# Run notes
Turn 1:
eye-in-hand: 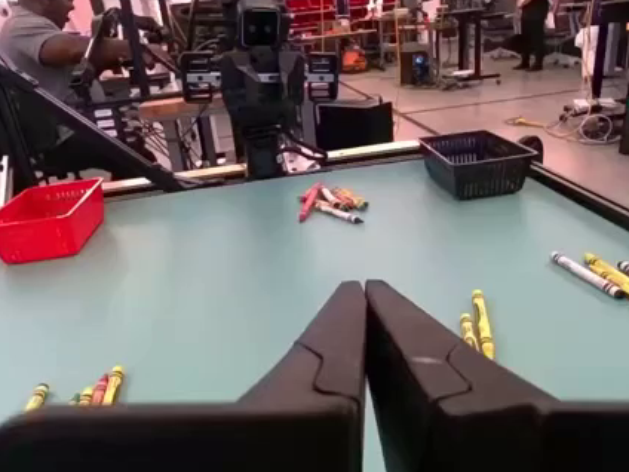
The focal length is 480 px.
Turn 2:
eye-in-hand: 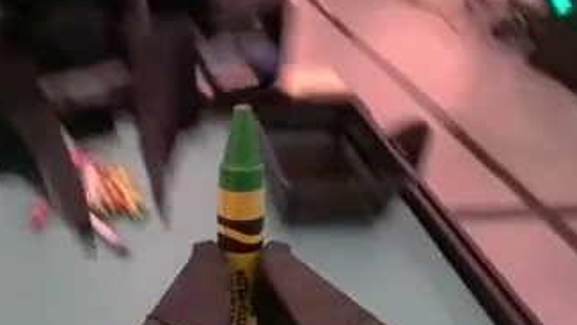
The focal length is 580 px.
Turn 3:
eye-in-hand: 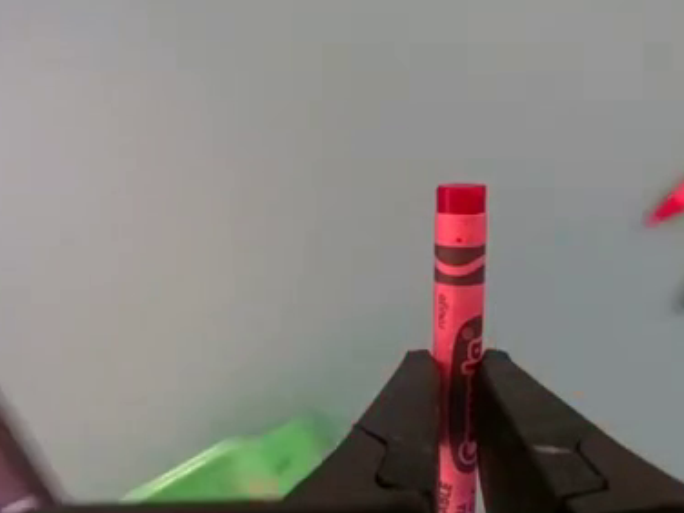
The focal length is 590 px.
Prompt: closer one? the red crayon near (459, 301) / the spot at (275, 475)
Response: The red crayon near (459, 301)

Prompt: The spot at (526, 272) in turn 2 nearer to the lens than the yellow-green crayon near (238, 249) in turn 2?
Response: No

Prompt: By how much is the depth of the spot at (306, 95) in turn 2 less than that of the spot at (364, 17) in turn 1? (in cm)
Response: 398.9 cm

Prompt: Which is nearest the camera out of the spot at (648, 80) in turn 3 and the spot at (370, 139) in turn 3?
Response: The spot at (648, 80) in turn 3

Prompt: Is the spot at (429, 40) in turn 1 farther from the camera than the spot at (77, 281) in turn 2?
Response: Yes

